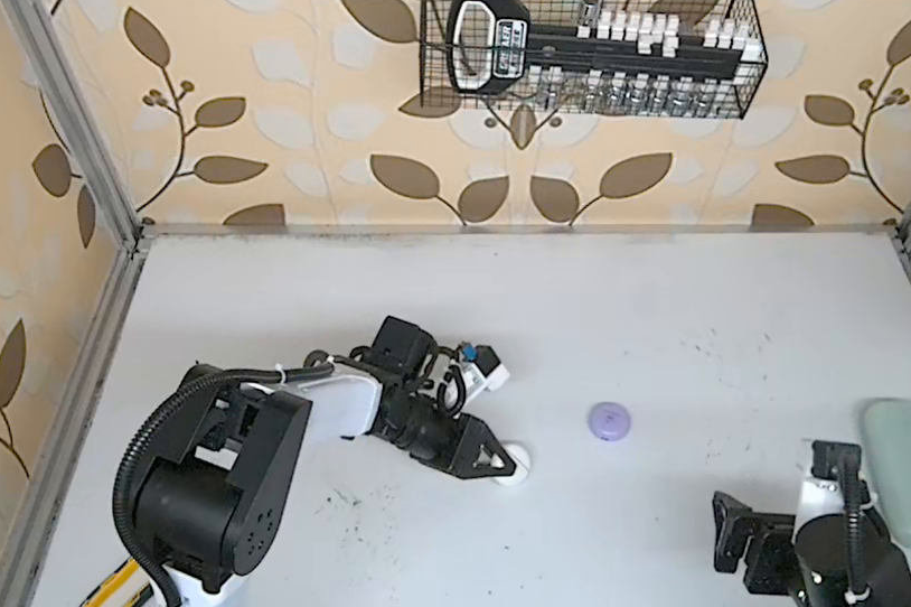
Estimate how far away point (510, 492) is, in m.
0.956
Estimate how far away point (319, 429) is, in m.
0.664
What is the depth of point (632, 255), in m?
1.203
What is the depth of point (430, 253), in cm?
121.5
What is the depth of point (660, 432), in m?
1.006
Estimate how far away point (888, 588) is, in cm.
56.1
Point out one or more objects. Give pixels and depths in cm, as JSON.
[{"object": "purple earbud charging case", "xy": [609, 421], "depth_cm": 100.0}]
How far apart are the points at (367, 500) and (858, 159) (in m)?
0.823
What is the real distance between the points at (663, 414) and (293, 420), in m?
0.590
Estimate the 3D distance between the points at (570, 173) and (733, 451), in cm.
45.0
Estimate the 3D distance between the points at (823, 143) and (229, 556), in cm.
96.0
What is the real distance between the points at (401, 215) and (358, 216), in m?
0.066
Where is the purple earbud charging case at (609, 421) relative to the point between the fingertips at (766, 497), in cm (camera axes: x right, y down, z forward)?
-11.5, -4.6, 20.9
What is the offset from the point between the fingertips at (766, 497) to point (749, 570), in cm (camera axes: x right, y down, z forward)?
-4.7, 4.2, -9.0
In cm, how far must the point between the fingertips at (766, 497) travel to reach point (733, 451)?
21.0
